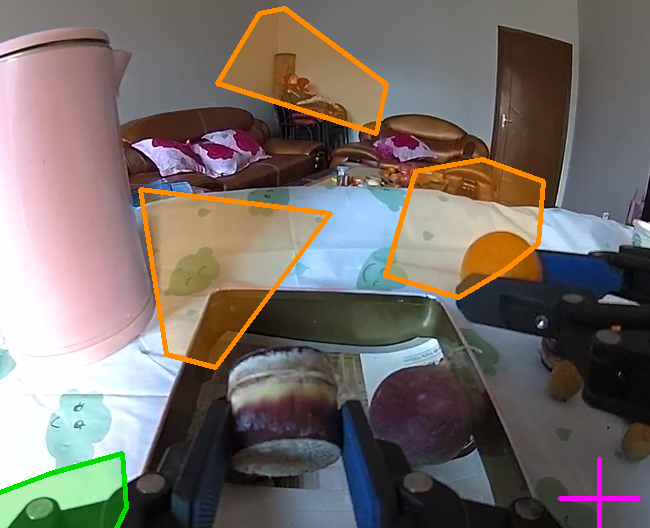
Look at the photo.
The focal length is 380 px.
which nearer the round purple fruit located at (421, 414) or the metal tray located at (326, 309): The round purple fruit
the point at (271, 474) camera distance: 4.3 inches
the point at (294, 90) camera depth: 154.7 inches
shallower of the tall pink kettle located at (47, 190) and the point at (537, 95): The tall pink kettle located at (47, 190)
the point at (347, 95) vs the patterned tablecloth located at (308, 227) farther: The point at (347, 95)
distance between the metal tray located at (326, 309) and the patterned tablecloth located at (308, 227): 5.9 inches
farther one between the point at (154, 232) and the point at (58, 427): The point at (154, 232)
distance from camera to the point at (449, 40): 138.6 inches
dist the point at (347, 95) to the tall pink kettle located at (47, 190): 174.3 inches
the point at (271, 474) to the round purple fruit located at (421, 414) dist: 2.8 inches
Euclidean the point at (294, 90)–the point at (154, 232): 160.1 inches
